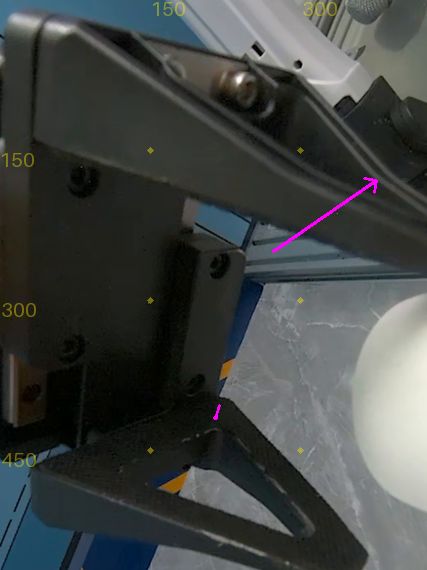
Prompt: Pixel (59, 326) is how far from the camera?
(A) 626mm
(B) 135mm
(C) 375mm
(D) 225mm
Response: (B) 135mm

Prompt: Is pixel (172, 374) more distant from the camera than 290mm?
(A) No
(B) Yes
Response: (A) No

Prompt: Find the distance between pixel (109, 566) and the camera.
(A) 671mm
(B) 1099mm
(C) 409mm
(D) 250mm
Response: (A) 671mm

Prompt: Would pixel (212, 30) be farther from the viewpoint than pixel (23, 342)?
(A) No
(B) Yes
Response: (B) Yes

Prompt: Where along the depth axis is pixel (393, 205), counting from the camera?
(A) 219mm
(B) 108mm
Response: (B) 108mm

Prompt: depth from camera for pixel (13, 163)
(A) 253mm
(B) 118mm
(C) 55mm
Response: (B) 118mm

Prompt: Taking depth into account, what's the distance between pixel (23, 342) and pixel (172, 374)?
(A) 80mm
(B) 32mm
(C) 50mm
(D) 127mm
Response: (C) 50mm

